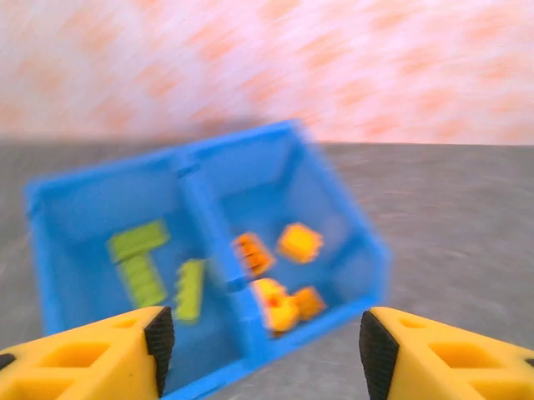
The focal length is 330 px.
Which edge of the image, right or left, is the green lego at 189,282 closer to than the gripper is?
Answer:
Left
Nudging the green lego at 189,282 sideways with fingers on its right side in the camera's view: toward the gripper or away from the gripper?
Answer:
Away from the gripper
